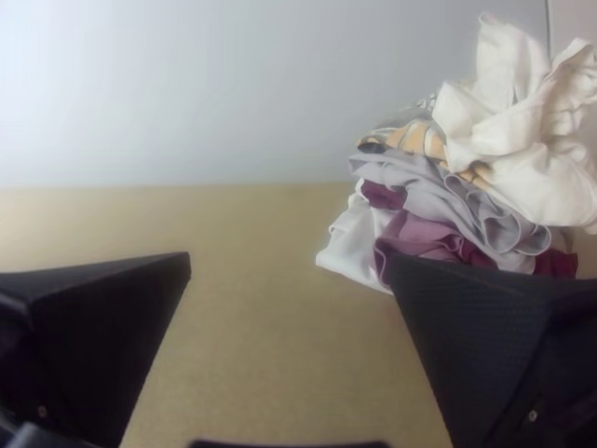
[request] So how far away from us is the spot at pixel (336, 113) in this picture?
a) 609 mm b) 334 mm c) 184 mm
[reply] a)
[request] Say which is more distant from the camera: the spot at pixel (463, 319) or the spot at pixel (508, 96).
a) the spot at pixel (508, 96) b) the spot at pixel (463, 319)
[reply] a)
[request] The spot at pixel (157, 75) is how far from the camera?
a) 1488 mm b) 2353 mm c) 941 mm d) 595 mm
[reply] d)
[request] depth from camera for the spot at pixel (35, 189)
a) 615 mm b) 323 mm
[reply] a)
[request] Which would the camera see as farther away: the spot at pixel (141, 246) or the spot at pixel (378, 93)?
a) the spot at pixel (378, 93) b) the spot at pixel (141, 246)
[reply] a)
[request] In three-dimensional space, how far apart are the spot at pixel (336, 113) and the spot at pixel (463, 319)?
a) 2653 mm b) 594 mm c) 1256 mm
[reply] b)
